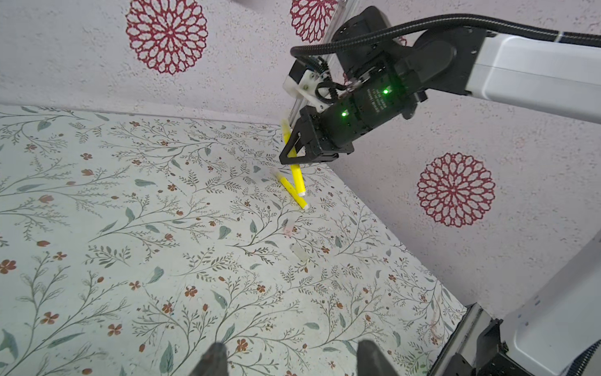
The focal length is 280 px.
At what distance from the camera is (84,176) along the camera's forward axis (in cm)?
43.0

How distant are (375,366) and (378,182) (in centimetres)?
77.5

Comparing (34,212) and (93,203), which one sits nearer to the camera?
(34,212)

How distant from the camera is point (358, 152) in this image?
861mm

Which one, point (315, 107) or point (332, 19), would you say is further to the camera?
point (332, 19)

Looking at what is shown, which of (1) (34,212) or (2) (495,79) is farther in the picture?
(1) (34,212)

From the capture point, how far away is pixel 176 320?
13.18 inches

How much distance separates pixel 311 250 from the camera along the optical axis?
543 mm

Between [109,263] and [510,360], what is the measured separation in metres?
0.512

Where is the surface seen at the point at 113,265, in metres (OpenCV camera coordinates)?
(-0.241, 0.094, 0.349)

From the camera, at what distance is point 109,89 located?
0.593 metres

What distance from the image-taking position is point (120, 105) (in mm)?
618

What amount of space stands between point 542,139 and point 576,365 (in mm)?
407

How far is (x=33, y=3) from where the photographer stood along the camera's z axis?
0.451 m

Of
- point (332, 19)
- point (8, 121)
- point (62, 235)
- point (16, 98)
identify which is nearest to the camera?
point (62, 235)

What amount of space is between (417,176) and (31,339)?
30.13 inches

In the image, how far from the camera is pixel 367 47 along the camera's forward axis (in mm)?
340

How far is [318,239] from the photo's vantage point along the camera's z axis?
1.885 ft

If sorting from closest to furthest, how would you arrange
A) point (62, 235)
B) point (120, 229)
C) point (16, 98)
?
point (62, 235)
point (120, 229)
point (16, 98)

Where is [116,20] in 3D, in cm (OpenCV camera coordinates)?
(-35.4, -30.0, 53.5)

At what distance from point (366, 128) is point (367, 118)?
1.6cm

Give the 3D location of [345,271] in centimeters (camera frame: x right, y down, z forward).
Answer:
(8.8, 15.5, 54.3)

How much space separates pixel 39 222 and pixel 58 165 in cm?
11.4
